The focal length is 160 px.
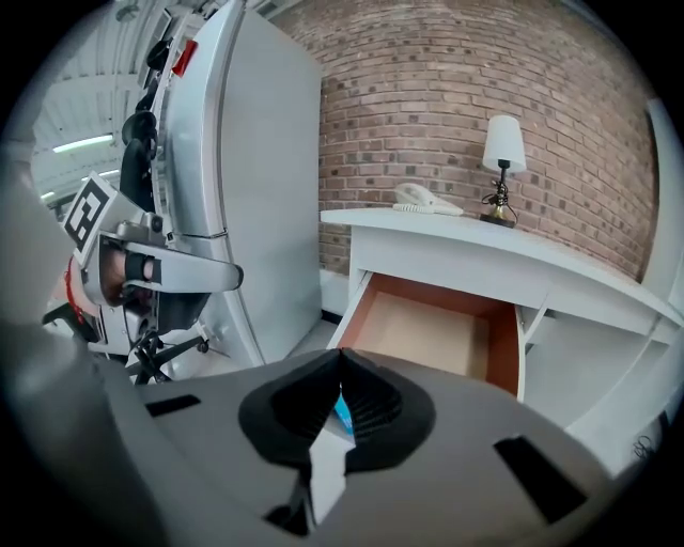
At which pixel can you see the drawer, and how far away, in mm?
[426, 331], 298 mm

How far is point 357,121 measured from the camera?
1.906 feet

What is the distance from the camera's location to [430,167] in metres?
0.54

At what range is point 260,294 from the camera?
546mm

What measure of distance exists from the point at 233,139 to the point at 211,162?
99mm

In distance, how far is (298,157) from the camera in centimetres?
55.9

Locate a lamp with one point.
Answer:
[503,161]

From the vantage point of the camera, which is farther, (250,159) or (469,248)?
(250,159)

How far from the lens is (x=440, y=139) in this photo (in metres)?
0.48

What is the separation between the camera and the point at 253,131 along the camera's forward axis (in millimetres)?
354

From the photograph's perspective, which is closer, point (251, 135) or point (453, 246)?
point (453, 246)

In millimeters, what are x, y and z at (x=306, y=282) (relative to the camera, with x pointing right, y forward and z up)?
(-178, 814, -59)

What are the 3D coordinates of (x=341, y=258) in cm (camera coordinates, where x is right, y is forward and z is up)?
(0.3, 89.4, 7.3)

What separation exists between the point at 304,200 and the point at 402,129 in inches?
20.69

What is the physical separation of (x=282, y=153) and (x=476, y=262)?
63.9 cm

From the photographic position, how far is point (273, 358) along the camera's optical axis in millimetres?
658

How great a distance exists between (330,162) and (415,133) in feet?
1.36

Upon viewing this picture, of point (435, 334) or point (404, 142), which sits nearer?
point (435, 334)

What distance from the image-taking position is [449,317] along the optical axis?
12.07 inches
